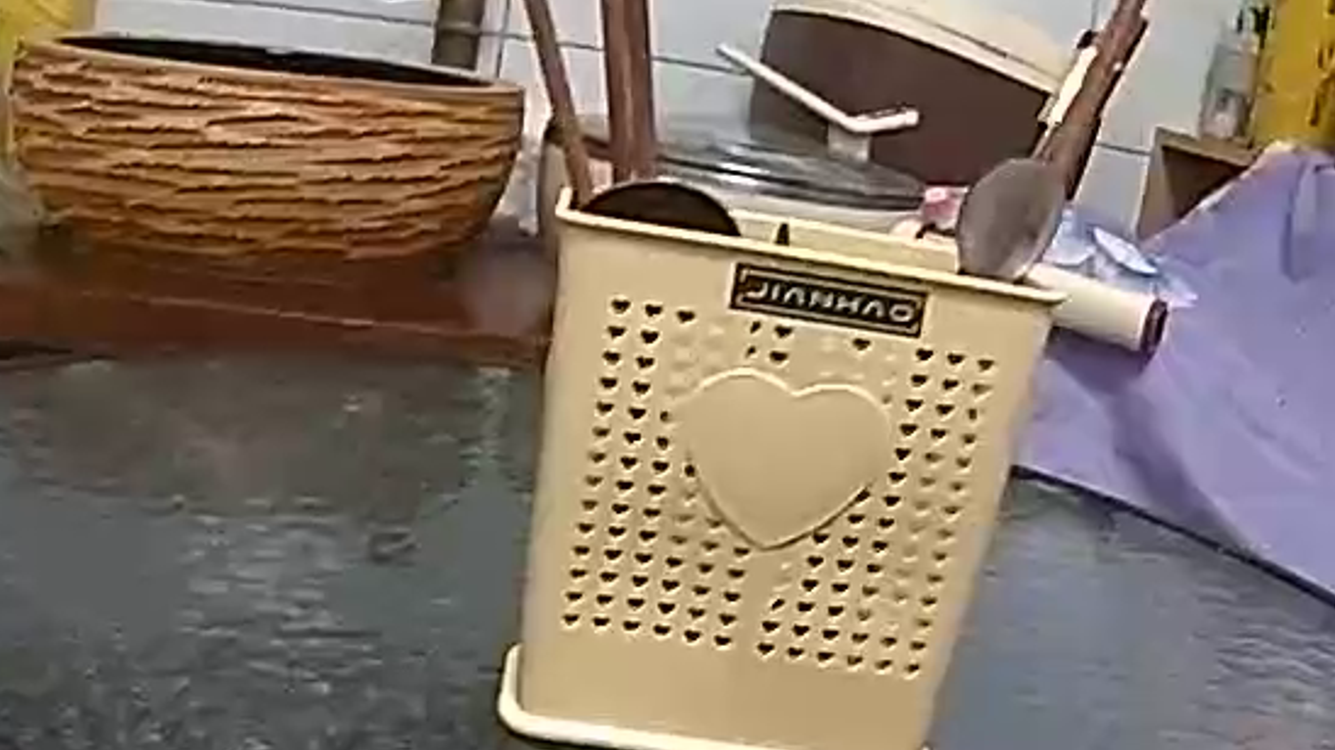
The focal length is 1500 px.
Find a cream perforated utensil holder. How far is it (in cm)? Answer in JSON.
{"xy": [778, 434], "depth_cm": 41.1}
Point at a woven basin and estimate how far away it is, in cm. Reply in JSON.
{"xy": [142, 137], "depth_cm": 93.7}
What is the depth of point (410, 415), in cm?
76.9
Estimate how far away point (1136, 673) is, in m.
0.56
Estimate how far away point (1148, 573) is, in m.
0.68
